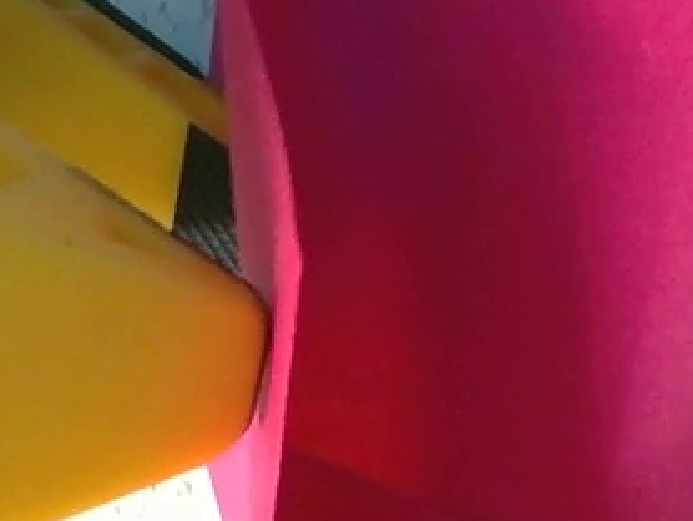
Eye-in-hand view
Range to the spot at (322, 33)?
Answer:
Around 0.118 meters
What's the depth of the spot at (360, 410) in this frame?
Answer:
Around 0.111 meters
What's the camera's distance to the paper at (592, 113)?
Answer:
Around 0.091 meters
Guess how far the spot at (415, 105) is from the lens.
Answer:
Around 0.108 meters
